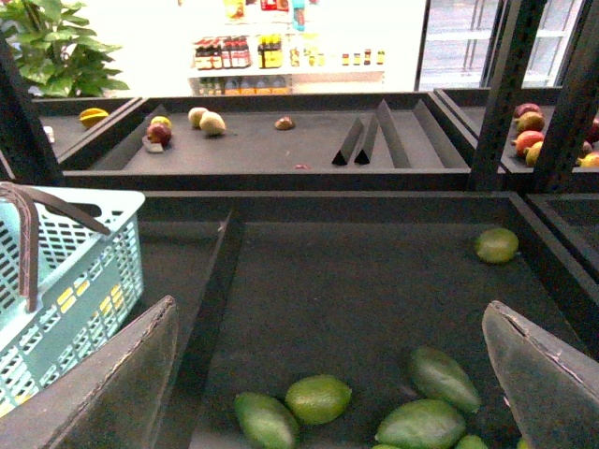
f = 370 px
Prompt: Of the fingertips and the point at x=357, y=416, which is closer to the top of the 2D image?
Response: the fingertips

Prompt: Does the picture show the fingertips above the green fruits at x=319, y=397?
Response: yes

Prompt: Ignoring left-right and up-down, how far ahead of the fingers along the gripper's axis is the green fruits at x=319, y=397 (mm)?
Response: about 221 mm

